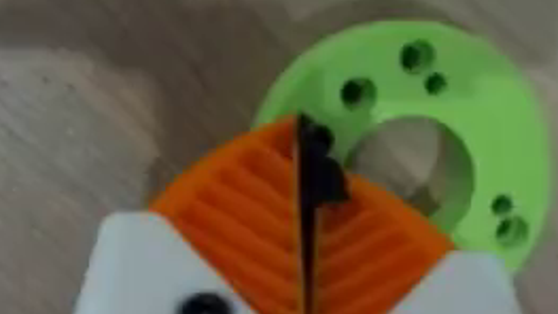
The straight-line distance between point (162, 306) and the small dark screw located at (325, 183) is 5.3 centimeters.
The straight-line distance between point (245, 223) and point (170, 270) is 2.2 centimeters.
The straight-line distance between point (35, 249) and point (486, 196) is 12.5 centimeters.
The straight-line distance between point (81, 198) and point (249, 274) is 8.4 centimeters.
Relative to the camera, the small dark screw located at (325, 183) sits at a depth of 18.0 centimeters.
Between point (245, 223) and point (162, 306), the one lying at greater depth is point (245, 223).
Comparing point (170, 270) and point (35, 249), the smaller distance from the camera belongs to point (170, 270).
